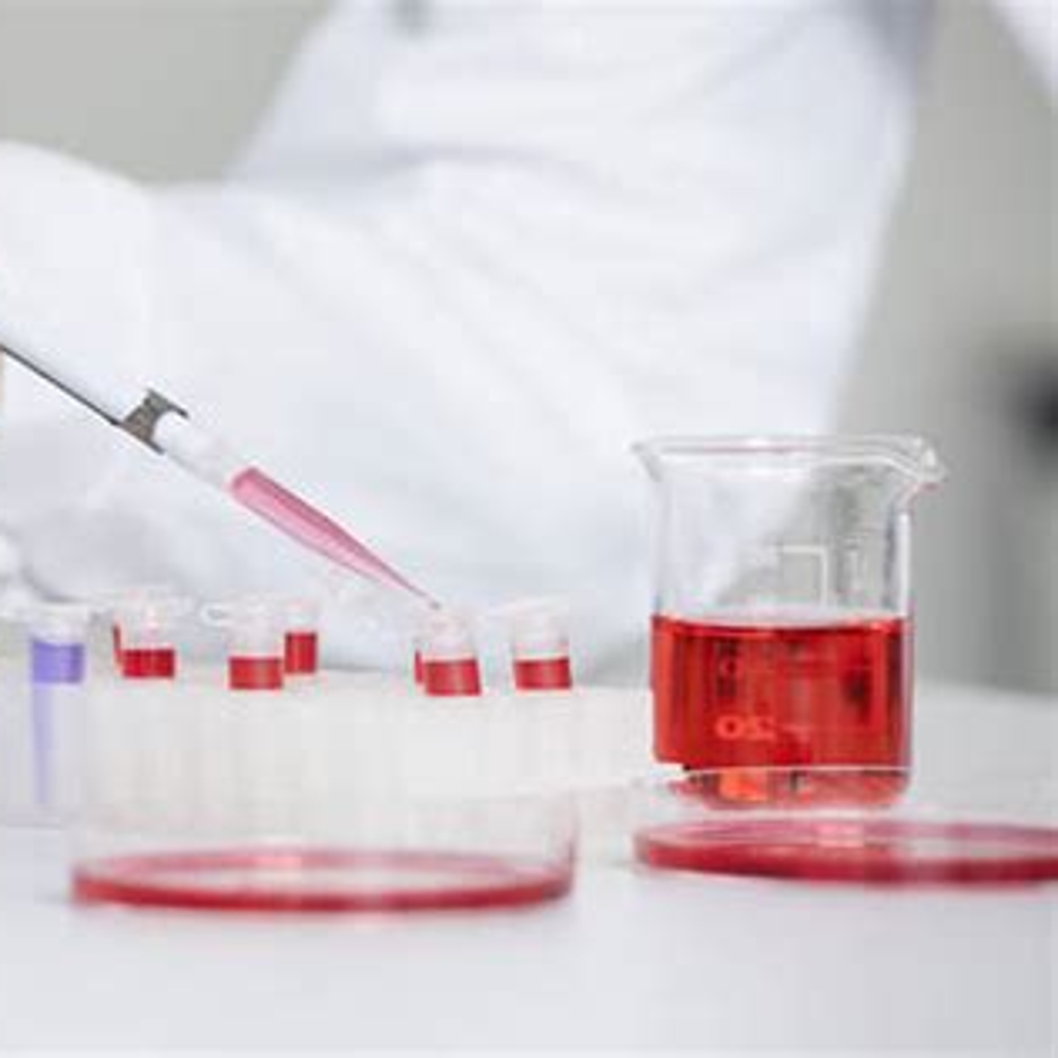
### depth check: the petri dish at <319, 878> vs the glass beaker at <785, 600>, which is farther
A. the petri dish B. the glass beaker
B

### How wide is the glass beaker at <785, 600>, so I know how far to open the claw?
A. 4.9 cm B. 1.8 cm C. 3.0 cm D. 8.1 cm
A

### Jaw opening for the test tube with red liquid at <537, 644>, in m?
0.010 m

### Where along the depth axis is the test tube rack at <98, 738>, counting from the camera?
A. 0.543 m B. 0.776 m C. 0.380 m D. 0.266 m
B

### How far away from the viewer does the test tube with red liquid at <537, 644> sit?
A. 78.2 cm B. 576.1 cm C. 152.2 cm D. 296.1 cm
A

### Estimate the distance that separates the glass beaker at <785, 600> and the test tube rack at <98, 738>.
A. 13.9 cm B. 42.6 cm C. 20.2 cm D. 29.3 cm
A

